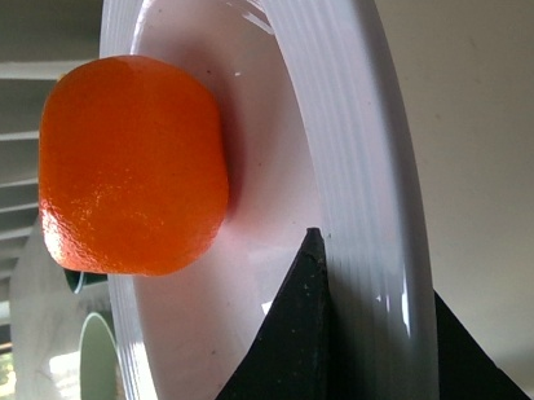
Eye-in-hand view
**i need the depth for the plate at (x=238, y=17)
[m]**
I'd say 0.147m.

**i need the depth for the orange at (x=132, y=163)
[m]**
I'd say 0.143m.

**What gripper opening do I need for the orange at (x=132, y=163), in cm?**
That'd be about 5.3cm.

